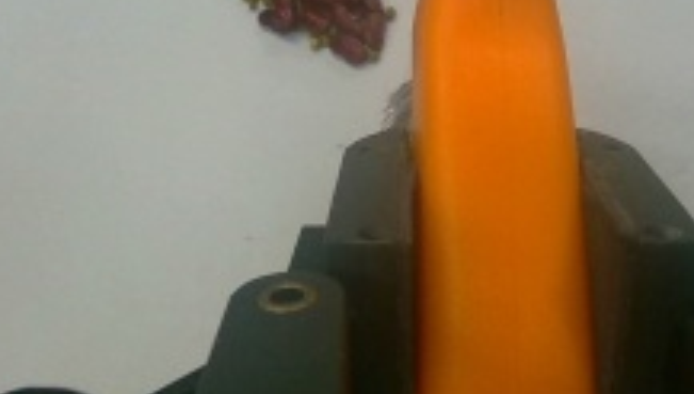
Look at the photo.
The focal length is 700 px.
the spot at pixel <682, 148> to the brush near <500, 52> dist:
13.4 centimeters
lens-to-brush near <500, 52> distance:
8.0 centimeters
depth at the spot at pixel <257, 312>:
7.1 centimeters
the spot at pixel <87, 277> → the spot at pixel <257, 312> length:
17.7 centimeters
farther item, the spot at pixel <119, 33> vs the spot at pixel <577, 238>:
The spot at pixel <119, 33>
